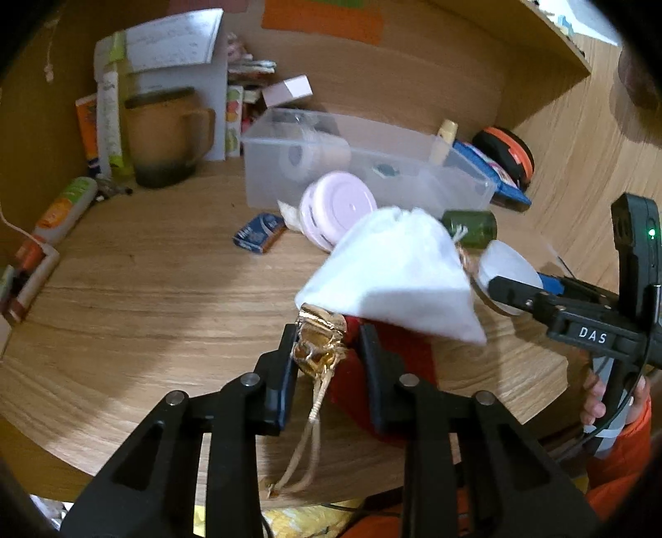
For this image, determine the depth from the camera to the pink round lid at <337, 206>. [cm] Roughly 17.7 cm
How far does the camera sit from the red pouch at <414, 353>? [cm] Roughly 13.9 cm
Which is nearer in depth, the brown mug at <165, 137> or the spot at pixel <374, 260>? The spot at pixel <374, 260>
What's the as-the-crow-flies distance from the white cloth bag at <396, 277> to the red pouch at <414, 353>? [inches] Roughly 1.9 in
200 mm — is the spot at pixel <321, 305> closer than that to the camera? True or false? True
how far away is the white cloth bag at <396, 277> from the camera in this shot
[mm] Roughly 130 mm
